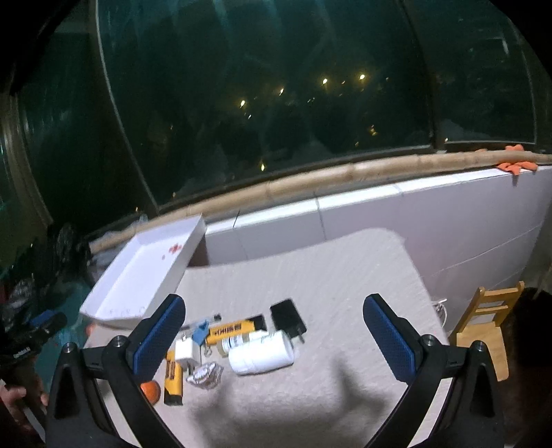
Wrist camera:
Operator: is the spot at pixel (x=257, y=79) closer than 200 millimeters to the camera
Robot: no
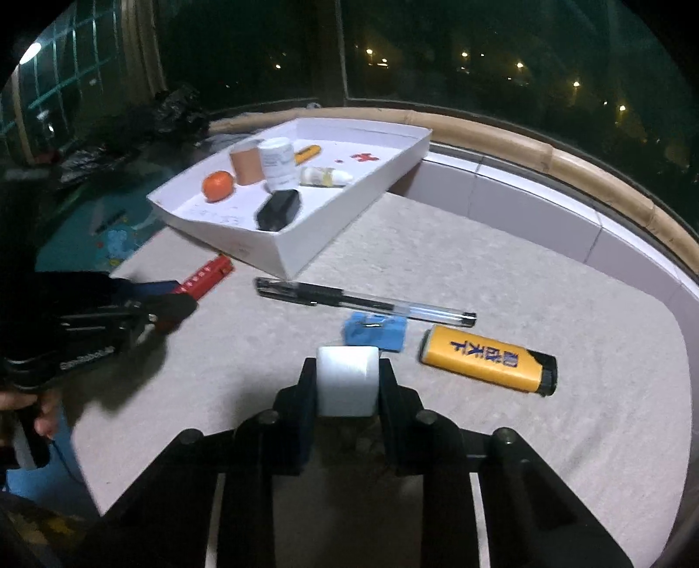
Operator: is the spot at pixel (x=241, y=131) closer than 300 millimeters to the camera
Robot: no
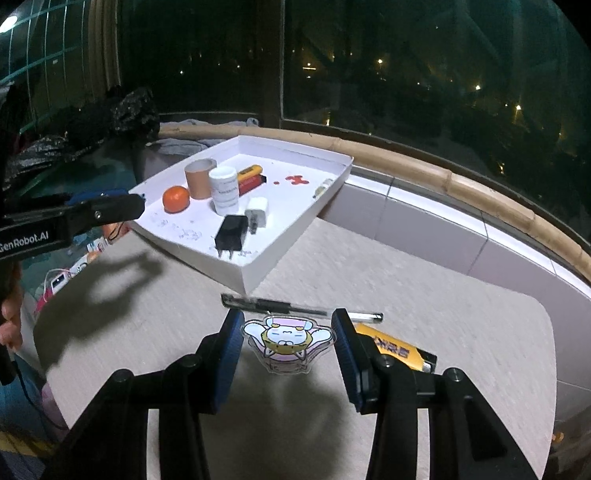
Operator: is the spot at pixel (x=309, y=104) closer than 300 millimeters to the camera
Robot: no
